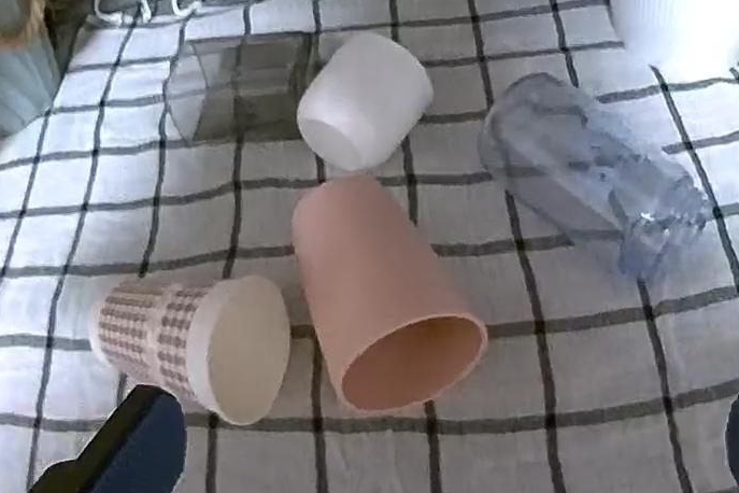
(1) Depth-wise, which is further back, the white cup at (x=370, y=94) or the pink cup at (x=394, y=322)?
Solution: The white cup is more distant.
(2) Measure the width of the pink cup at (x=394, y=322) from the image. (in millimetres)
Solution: Something like 66 millimetres.
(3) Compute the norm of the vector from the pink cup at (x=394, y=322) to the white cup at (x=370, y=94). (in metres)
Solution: About 0.159 metres, straight-line.
